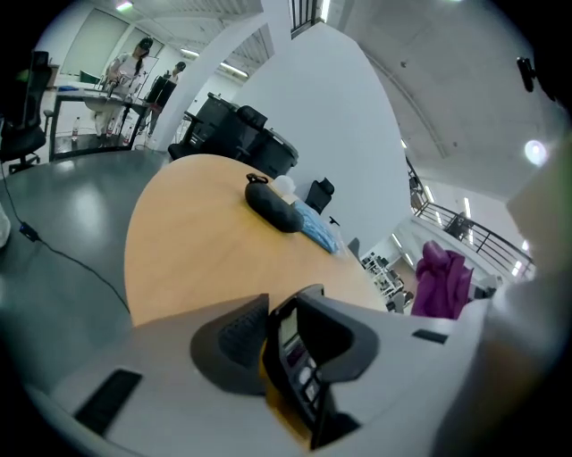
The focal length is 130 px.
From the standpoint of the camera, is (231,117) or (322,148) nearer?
(231,117)

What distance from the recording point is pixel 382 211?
90.64 inches

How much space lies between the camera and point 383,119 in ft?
5.196

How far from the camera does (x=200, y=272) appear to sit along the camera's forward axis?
0.393 feet

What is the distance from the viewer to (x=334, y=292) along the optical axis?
277 mm

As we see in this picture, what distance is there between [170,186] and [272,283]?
0.209m

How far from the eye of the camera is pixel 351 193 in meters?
2.189

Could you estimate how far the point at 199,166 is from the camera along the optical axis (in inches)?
10.57

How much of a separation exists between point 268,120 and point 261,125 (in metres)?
0.867

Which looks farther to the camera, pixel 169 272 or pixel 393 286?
pixel 393 286

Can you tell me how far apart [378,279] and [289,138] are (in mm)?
6702

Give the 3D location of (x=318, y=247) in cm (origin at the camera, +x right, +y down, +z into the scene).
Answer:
(11.3, 6.5, 42.6)

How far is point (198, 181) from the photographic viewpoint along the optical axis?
228mm

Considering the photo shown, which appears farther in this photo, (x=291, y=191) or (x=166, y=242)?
(x=291, y=191)

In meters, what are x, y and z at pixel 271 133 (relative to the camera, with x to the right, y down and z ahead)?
(-0.134, -1.024, 1.285)

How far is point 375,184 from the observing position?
82.25 inches

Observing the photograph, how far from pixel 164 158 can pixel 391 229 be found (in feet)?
13.697

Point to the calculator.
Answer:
(291, 344)
